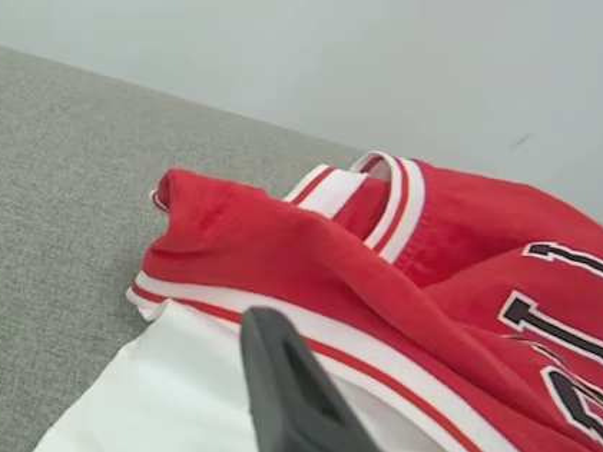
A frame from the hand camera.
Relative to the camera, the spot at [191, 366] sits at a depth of twenty-two centimetres.
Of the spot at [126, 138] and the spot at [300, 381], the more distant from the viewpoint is the spot at [126, 138].
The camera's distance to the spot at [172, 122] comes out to thirty-nine centimetres.
